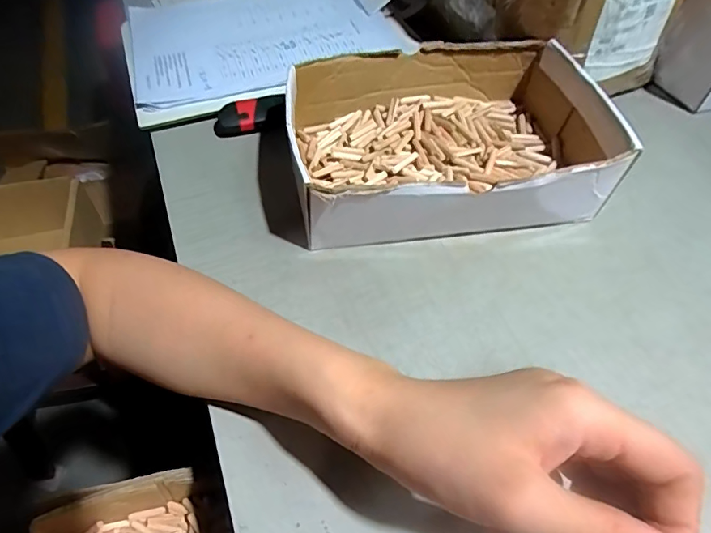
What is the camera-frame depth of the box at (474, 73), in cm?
37.5
